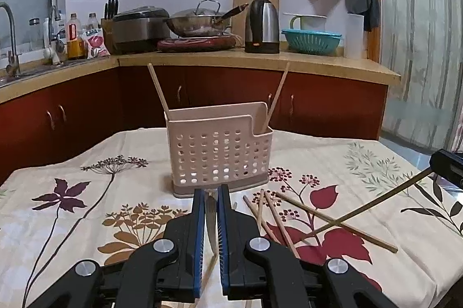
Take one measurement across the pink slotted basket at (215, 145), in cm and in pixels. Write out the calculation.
True size: about 17.8 cm
Opposite edges: (169, 154), (271, 144)
Apparent size = sqrt((271 - 169)^2 + (154 - 144)^2) = 102 px
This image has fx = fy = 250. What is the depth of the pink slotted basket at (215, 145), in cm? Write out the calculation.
Depth = focal length * true size / apparent size = 250 * 17.8 / 102 = 43.6 cm
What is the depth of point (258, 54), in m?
0.948
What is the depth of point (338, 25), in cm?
111.0
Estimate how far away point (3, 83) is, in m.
0.683
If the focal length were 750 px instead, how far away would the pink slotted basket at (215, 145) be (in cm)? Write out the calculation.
Depth = focal length * true size / apparent size = 750 * 17.8 / 102 = 130.9 cm
